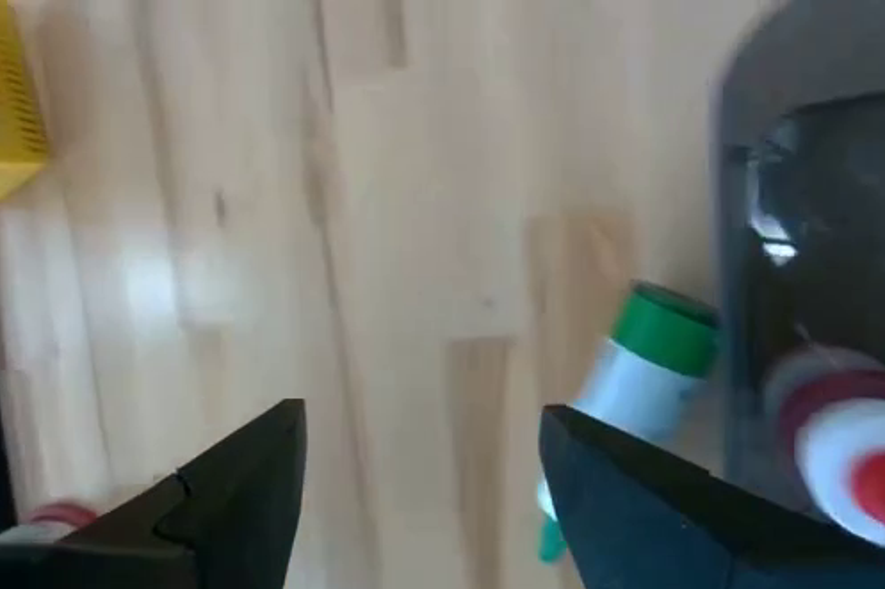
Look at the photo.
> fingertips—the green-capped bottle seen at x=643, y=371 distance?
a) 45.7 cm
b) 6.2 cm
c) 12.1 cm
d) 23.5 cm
c)
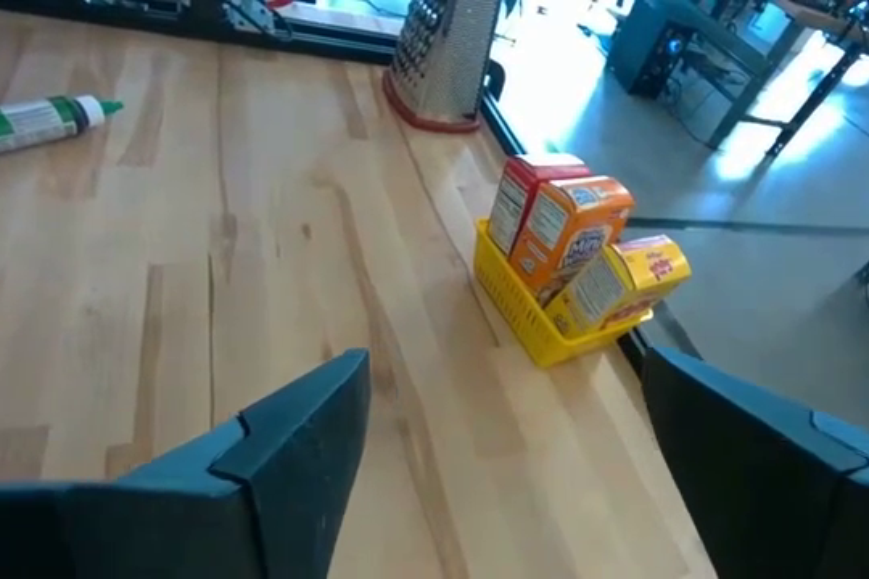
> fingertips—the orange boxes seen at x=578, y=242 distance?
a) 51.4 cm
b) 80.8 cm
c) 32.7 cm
c)
